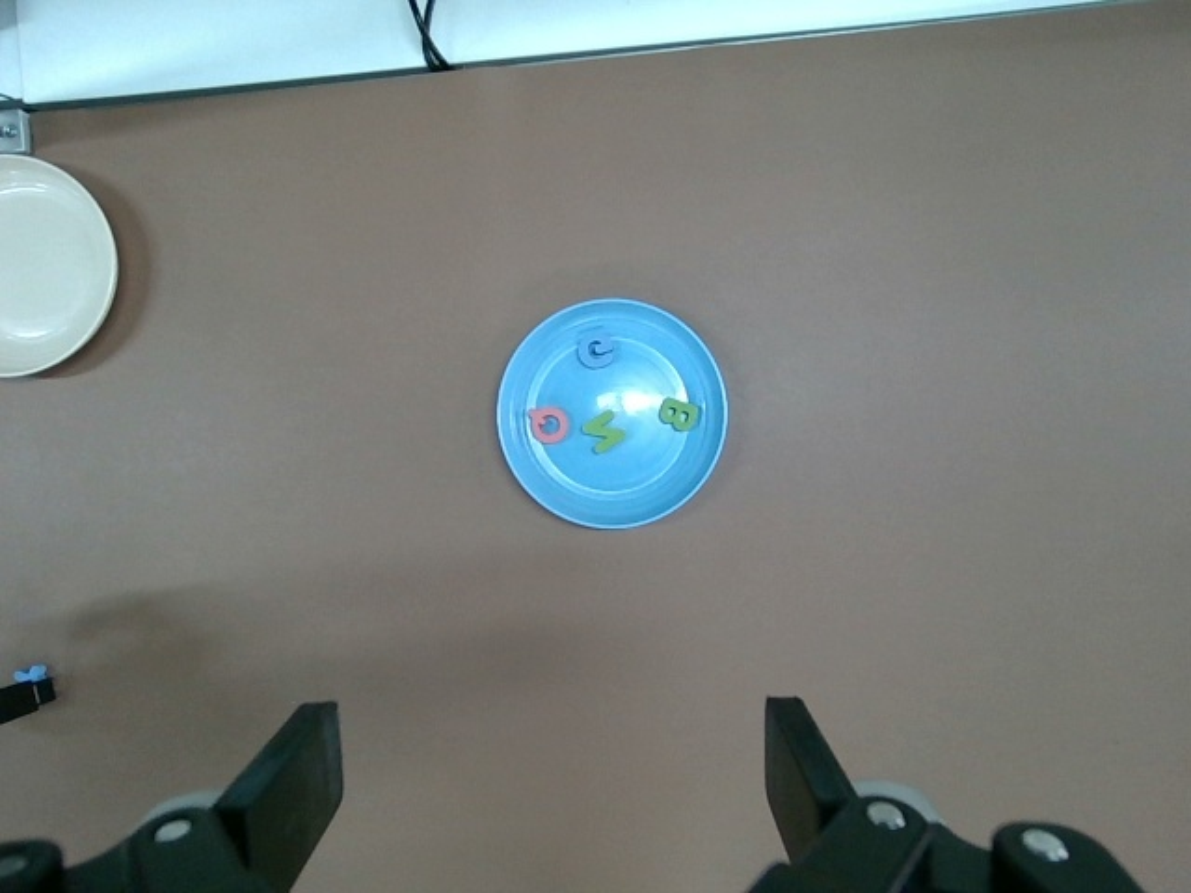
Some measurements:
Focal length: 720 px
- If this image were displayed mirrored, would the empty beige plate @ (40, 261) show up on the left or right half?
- Right.
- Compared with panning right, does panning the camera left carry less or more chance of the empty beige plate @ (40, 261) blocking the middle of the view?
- More.
